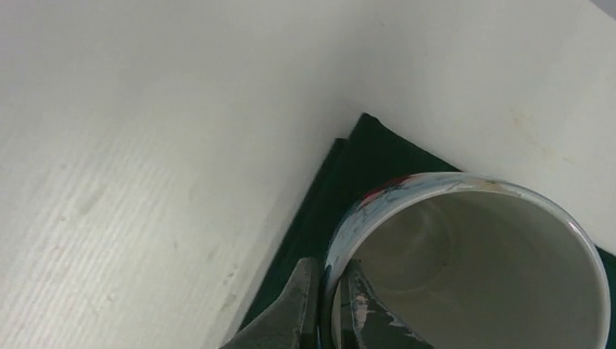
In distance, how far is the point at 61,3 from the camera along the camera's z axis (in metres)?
0.234

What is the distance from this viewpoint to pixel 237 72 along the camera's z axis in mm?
249

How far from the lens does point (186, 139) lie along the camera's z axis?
24.7cm

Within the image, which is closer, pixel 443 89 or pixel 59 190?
pixel 59 190

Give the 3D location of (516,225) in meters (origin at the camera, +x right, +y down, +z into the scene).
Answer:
(0.072, 0.017, 0.156)

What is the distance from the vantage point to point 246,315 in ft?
0.832

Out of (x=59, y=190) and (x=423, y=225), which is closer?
(x=423, y=225)

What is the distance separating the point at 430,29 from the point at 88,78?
0.592 feet

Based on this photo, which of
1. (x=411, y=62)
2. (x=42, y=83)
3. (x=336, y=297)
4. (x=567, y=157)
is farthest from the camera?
(x=567, y=157)

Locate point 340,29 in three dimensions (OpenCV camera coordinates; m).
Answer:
(0.018, -0.077, 0.256)

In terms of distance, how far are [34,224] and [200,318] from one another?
0.309ft

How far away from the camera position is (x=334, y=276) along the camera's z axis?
12.2cm

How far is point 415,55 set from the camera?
0.264m

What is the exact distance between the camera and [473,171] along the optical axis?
0.275m

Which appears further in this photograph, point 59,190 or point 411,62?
point 411,62

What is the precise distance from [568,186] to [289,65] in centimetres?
18.9

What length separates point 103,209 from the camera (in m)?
0.242

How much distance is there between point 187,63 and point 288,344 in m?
0.194

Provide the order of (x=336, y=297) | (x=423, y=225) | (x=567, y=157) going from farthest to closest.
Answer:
1. (x=567, y=157)
2. (x=423, y=225)
3. (x=336, y=297)

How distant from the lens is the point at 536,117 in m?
0.279

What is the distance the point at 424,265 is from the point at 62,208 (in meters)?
0.178

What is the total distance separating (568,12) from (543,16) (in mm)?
18

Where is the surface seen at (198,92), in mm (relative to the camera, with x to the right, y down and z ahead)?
(-55, -41, 246)
